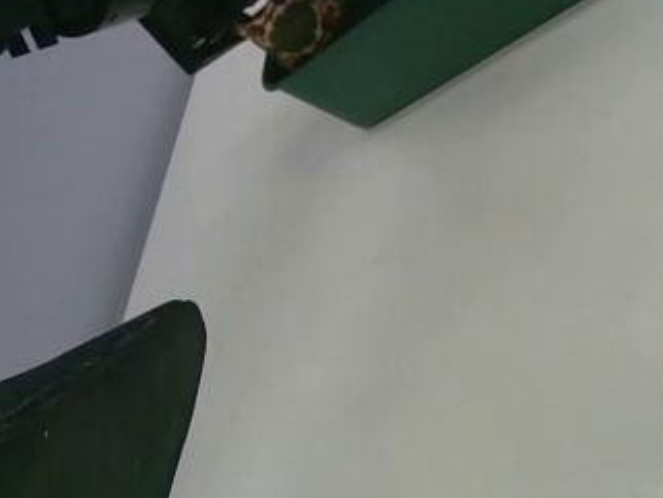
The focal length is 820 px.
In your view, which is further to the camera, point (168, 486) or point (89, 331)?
point (89, 331)

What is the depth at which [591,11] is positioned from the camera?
471mm

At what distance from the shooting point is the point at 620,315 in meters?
0.375

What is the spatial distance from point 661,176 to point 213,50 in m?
0.292

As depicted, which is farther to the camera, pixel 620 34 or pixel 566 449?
pixel 620 34

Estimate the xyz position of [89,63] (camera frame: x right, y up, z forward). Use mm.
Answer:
(-259, 203, 930)

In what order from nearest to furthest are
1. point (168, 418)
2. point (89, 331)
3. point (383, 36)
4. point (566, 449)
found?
point (168, 418) < point (566, 449) < point (383, 36) < point (89, 331)

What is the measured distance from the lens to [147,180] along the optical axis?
94.4 cm

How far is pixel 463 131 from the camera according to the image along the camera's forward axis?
52.9 centimetres

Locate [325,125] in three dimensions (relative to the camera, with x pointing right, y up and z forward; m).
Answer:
(-0.004, 0.104, 0.687)

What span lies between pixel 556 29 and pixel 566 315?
19.3cm

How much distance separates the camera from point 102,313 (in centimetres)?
88.0

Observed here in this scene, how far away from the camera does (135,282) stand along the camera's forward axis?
2.919 feet

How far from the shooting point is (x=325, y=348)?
1.852ft

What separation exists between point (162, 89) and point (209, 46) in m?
0.473

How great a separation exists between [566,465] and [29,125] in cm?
68.9

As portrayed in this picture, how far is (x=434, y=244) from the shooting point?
1.672 ft

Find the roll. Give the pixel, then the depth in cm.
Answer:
[302,17], 53.8 cm
